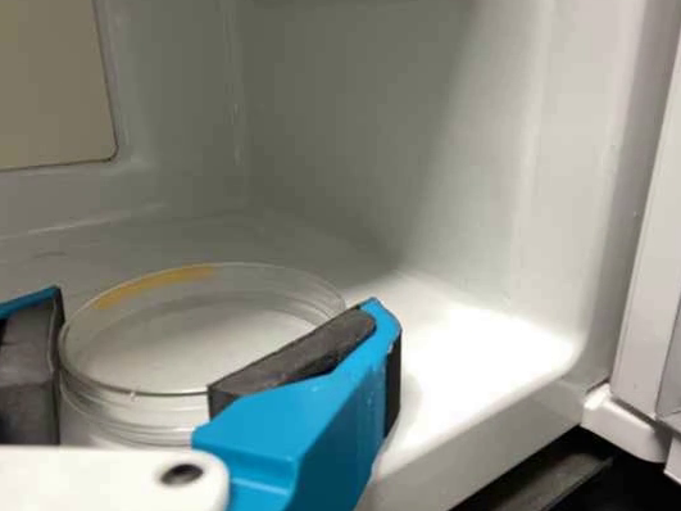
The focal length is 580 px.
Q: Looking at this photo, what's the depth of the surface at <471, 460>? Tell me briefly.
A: The surface at <471, 460> appears at a camera distance of 182 mm.
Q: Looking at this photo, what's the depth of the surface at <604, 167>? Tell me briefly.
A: The surface at <604, 167> appears at a camera distance of 178 mm.
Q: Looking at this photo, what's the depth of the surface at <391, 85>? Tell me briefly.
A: The surface at <391, 85> appears at a camera distance of 254 mm.
